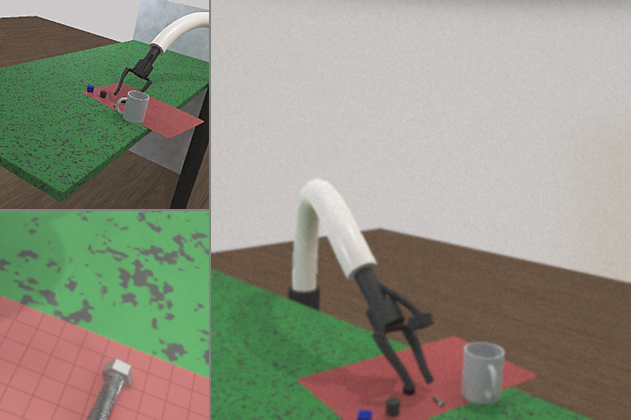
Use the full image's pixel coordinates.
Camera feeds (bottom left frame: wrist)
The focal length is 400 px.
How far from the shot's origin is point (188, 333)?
0.165 meters

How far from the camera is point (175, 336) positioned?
0.529ft

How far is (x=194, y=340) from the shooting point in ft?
0.534

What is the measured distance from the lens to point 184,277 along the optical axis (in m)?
0.186

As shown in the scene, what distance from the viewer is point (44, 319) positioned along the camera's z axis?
148 millimetres

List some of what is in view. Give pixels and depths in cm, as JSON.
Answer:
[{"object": "bolt", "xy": [106, 398], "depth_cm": 12.5}]

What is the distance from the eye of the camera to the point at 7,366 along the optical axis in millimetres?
131

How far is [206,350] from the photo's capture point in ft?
0.529
